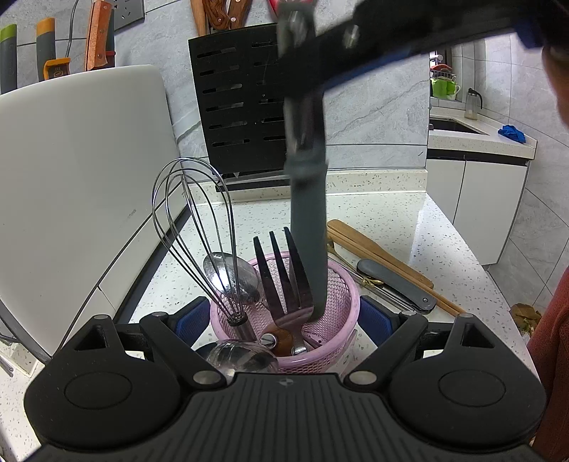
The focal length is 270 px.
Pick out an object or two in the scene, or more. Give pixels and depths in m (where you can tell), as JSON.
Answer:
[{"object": "wooden spatula", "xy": [373, 249], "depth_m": 0.320}, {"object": "wire whisk", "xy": [239, 319]}, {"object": "black fork", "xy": [281, 270]}, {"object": "pink mesh basket", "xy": [341, 302]}, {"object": "steel spoon", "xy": [231, 277]}, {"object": "white board holder", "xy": [82, 171], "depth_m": 0.198}]

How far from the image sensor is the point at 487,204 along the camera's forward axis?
97.8 cm

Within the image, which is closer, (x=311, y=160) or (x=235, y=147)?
(x=311, y=160)

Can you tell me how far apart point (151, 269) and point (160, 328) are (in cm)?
28.8

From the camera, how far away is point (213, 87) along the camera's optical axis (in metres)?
0.326

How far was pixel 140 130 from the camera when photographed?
30.0 centimetres

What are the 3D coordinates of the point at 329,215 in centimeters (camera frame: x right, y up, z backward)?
(6.8, 3.4, -40.6)

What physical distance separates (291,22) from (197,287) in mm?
289

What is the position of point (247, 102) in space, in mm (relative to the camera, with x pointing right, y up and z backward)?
(-54, 192, -339)

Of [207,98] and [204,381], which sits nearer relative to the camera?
[204,381]

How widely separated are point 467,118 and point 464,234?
0.746 metres

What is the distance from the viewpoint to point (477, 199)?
0.963 m

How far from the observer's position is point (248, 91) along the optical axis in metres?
0.330

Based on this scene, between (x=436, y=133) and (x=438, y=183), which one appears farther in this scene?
(x=438, y=183)

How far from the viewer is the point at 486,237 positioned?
1090mm

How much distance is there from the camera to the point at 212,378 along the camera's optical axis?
0.059 m

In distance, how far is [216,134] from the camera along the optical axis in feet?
1.204

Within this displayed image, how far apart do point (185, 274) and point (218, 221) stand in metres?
0.129
